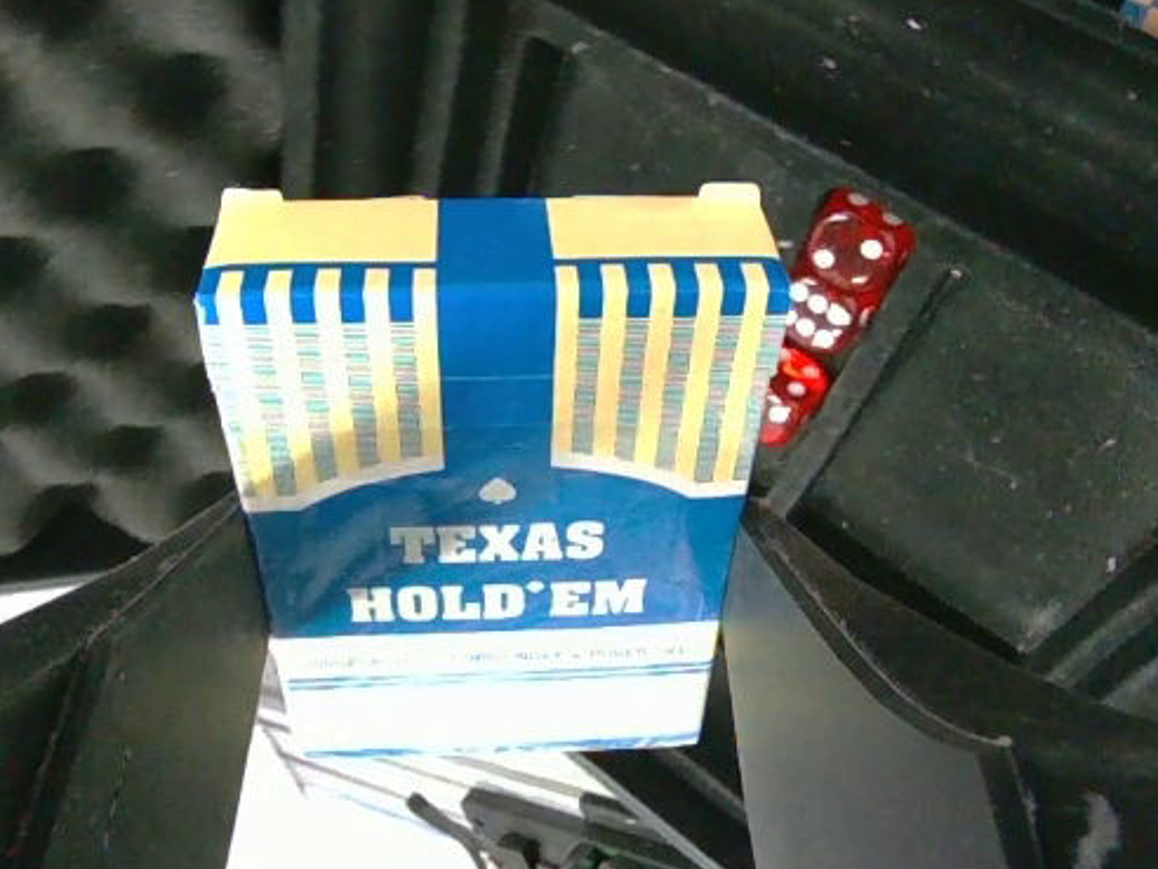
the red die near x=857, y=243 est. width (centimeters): 1.8
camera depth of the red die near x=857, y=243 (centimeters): 20.3
